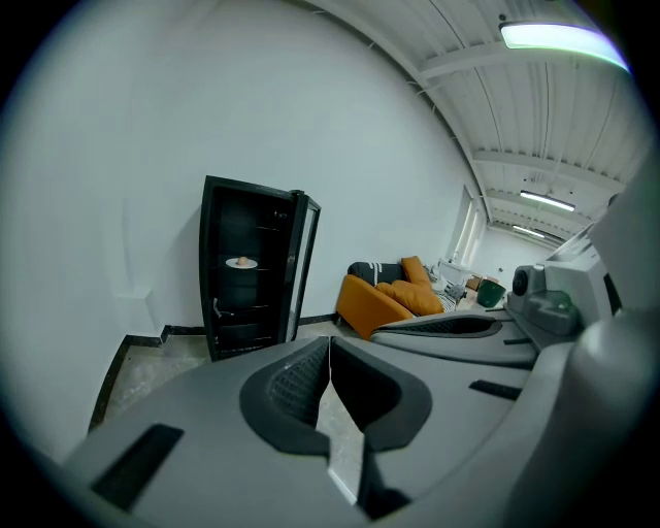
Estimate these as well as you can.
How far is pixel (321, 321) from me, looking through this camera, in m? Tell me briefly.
Roughly 1.54 meters.
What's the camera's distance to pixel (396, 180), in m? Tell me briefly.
Estimated at 1.38 meters.
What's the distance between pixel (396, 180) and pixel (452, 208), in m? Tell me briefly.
Just about 1.63 meters.
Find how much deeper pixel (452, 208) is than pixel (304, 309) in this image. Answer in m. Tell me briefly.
About 0.80 meters.
